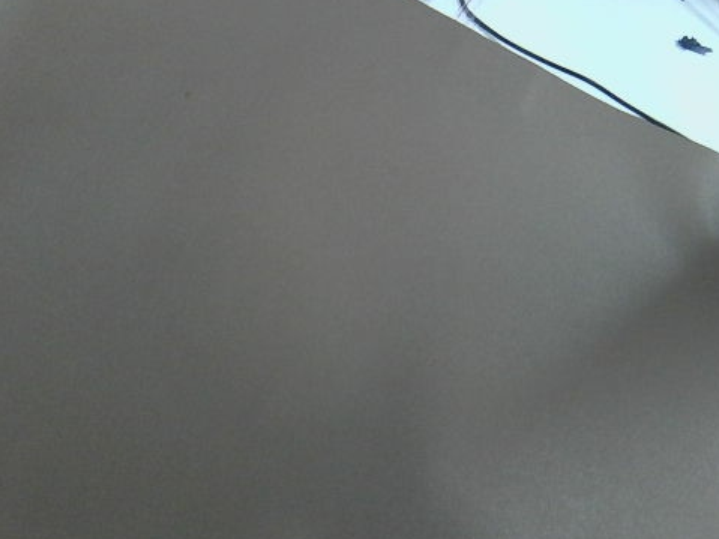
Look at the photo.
The spot at x=167, y=90 closer than 66 cm to the lens? yes
the depth at the spot at x=437, y=149? Answer in cm. A rough figure will do. Somewhere near 29 cm.
How far does the camera sit from the spot at x=227, y=167? Answer in cm. A rough figure will do. I'd say 26 cm.
